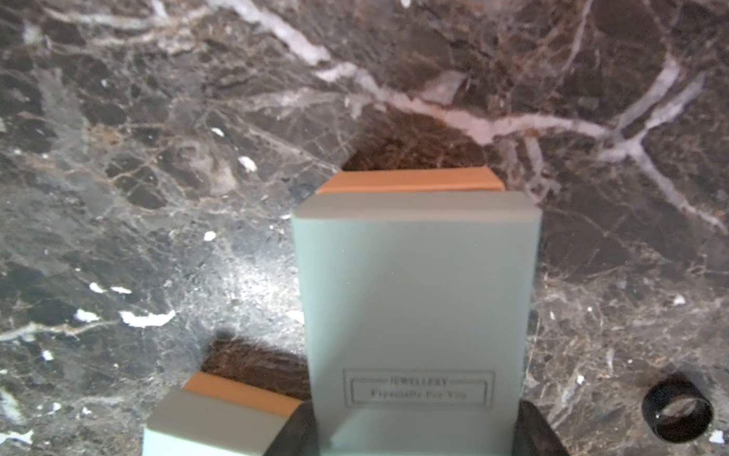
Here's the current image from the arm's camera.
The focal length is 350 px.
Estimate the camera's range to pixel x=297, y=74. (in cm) Roughly 10.9 cm.
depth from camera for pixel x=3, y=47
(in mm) Estimated at 120 mm.
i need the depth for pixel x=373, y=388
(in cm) The camera is 8.5 cm from pixel x=373, y=388.
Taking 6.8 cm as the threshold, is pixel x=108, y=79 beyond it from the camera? yes
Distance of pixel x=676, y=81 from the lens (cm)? About 9.2 cm.
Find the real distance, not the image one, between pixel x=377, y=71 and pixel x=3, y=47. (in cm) Roughly 11.2 cm in a straight line.
